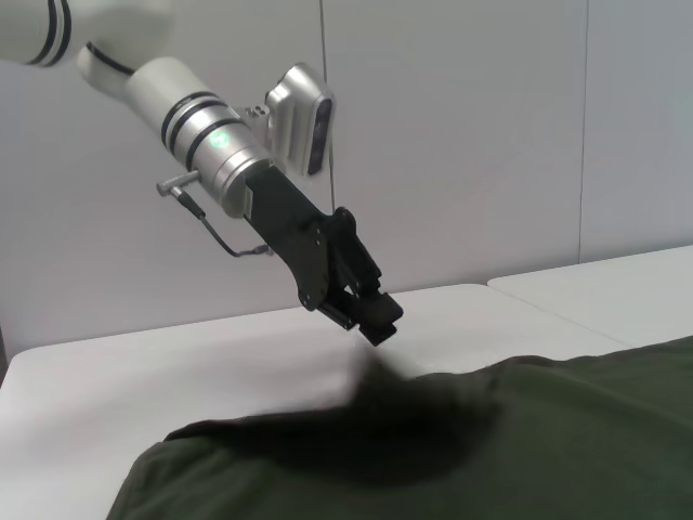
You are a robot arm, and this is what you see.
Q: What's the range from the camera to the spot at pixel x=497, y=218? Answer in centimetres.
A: Roughly 92.6 cm.
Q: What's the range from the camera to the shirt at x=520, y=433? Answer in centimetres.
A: Roughly 47.9 cm.
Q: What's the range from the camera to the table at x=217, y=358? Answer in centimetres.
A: Roughly 68.1 cm.
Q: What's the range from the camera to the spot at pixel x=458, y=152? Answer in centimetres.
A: Roughly 87.8 cm.
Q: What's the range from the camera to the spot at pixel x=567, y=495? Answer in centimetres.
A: Roughly 40.3 cm.
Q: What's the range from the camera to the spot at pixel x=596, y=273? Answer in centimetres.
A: Roughly 93.2 cm.
